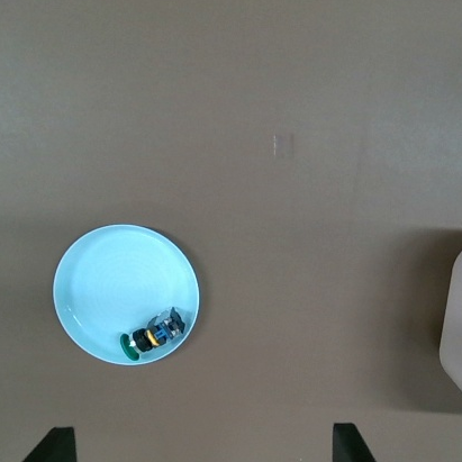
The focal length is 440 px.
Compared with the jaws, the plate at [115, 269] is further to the left in the image.
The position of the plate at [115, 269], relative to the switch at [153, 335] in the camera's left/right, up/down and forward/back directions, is 5.3 cm left, 8.4 cm up and 1.5 cm forward.
